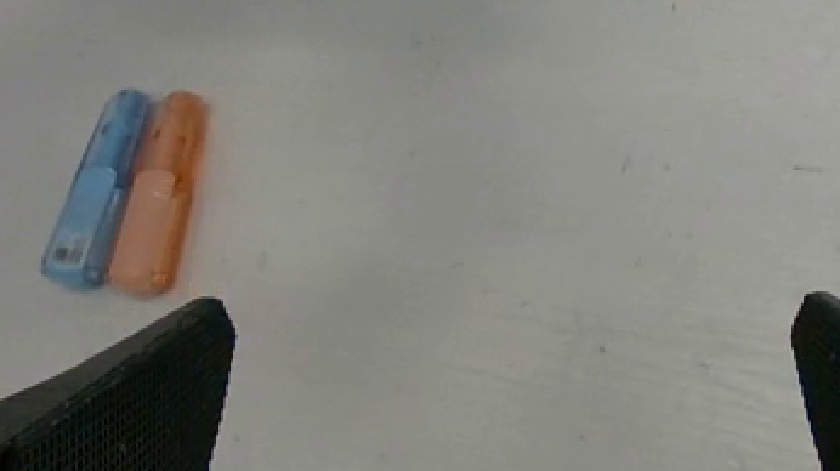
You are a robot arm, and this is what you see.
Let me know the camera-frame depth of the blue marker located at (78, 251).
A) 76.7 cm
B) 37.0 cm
B

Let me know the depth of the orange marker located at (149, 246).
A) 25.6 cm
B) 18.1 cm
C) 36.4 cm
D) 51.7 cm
C

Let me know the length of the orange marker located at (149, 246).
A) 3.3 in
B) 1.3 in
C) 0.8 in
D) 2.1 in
A

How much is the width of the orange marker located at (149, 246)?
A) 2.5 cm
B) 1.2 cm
A

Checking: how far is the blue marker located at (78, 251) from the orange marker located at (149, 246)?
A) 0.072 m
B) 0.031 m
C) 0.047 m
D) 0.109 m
B

